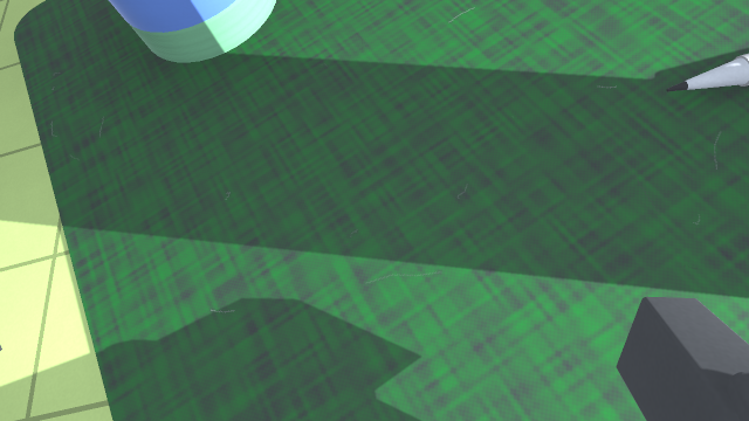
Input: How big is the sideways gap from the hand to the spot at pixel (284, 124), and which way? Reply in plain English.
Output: Roughly 18 millimeters left for the spot at pixel (284, 124).
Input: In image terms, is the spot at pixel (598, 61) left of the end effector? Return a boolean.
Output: false
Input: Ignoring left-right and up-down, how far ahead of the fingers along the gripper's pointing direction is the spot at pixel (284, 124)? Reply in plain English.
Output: About 89 millimeters along the axis.
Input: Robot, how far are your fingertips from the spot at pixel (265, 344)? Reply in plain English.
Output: approx 49 millimeters
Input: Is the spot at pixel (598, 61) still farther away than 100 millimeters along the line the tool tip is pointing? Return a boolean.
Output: false
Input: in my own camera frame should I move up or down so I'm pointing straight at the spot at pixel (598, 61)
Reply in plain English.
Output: Needs to go up.
